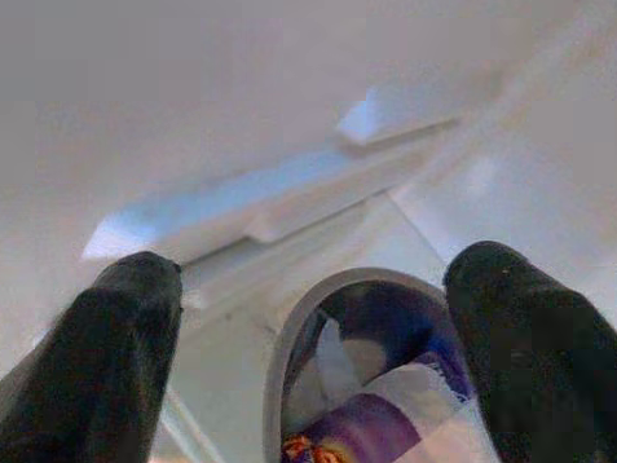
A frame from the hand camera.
Operator: Check if pixel (132, 232) is closer to camera than pixel (173, 283). Return a boolean.
Robot: false
Operator: Pixel (173, 283) and pixel (108, 334): distance (mm)? Tell me briefly.
Robot: Roughly 24 millimeters.
Operator: farther from camera: pixel (346, 308) or pixel (505, 387)? Answer in a sentence.
Robot: Pixel (346, 308) is deeper.
Operator: What's the camera's distance to pixel (603, 325) (mm)? Tell me briefly.
Robot: Roughly 72 millimeters from the viewpoint.
Operator: In this picture, how far from the camera is pixel (108, 334) (mm)? Answer in a sentence.
Robot: It's roughly 67 millimeters from the lens.
Operator: How far into the scene is pixel (176, 317), counting from the camera (mm)? Tell me briefly.
Robot: 92 millimeters from the camera.
